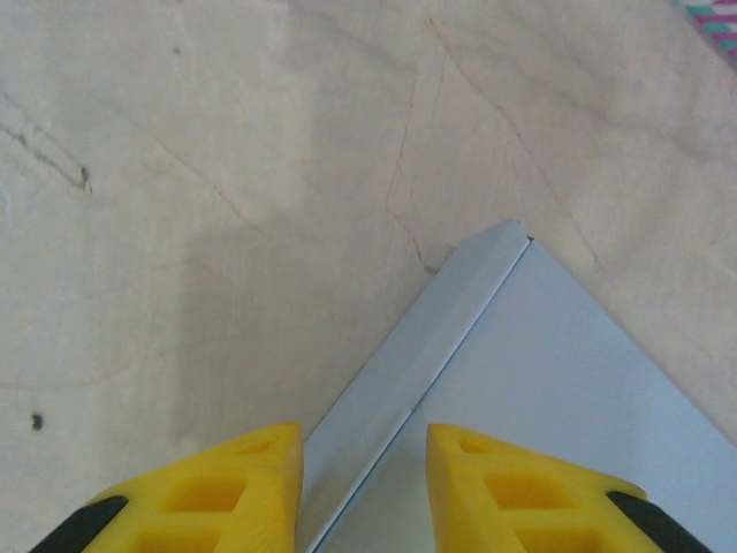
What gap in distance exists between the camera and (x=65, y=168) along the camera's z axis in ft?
0.352

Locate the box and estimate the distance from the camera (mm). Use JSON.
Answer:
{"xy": [553, 392], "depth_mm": 111}

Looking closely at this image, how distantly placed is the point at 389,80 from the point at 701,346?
0.498 feet

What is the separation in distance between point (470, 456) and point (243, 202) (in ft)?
0.274

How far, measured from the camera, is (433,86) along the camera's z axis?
0.470ft

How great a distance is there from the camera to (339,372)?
0.406ft

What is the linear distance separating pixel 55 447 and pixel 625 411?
142mm

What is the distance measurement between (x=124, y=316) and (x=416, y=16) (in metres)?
0.124

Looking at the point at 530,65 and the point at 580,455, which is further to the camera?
the point at 530,65

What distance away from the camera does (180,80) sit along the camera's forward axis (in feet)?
0.387

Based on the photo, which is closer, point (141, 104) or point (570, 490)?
point (570, 490)

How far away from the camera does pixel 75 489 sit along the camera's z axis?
0.331ft

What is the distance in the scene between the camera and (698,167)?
18.0 cm

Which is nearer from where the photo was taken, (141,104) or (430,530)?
(430,530)

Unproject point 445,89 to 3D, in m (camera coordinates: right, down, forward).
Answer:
(0.027, -0.061, 0.145)

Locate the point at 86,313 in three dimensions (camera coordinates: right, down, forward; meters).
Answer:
(-0.065, 0.008, 0.105)

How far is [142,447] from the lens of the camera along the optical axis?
10.6 centimetres

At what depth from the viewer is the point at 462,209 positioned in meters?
0.142
